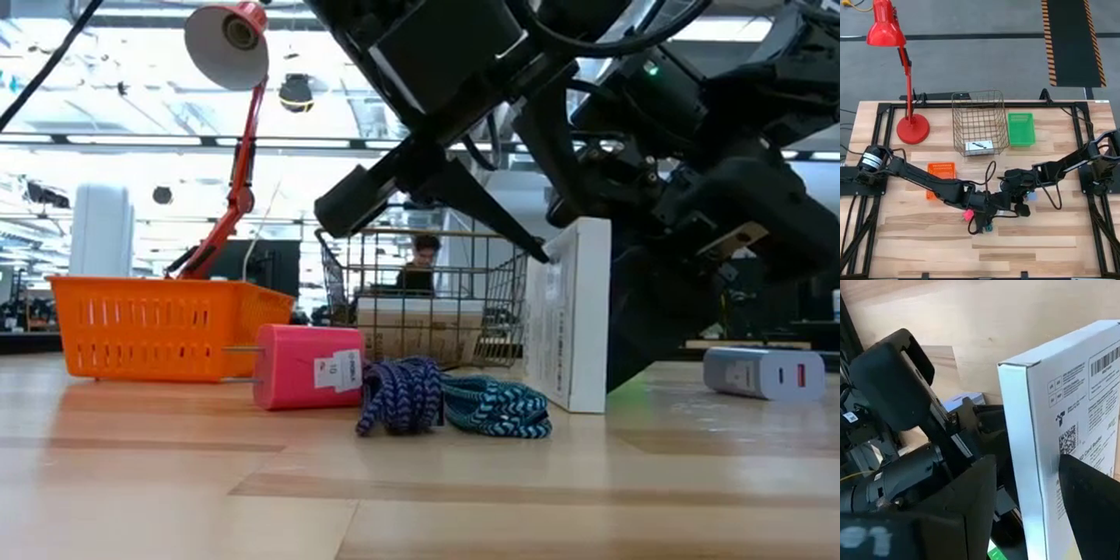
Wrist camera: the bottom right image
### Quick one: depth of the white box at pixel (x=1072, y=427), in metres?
About 0.104 m

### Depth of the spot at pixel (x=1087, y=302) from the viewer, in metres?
About 0.133 m

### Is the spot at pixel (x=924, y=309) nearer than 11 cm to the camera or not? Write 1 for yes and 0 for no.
0

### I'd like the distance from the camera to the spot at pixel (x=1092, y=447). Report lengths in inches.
About 5.0 in

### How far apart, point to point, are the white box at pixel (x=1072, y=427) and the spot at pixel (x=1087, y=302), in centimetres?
About 7.7 cm

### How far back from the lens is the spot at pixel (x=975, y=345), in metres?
About 0.212 m

